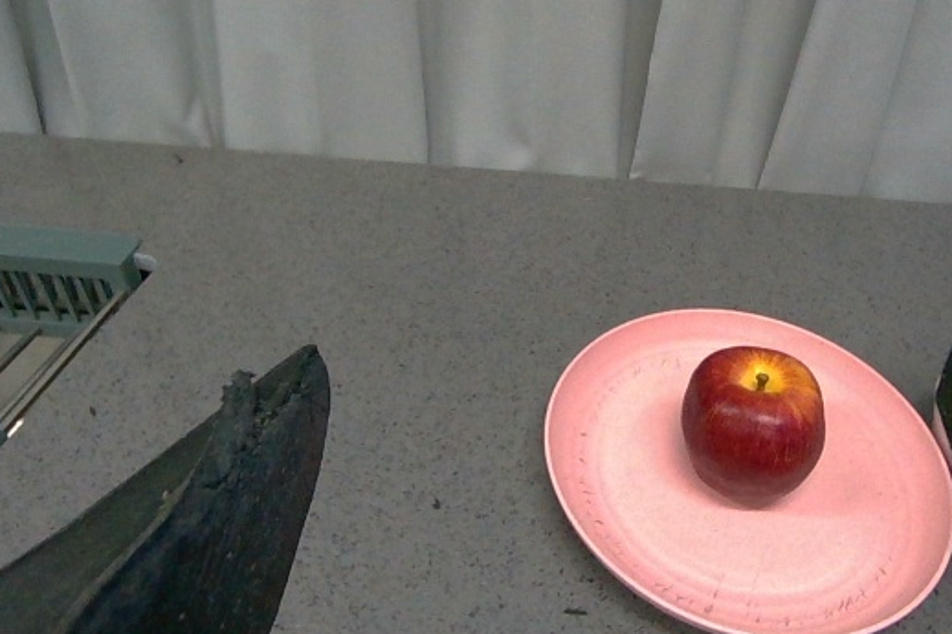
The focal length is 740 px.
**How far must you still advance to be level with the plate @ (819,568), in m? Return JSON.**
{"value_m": 0.162}

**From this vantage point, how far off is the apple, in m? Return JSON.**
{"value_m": 0.376}

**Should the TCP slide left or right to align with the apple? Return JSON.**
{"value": "right"}

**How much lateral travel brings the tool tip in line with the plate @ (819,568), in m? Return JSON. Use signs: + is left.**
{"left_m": -0.126}

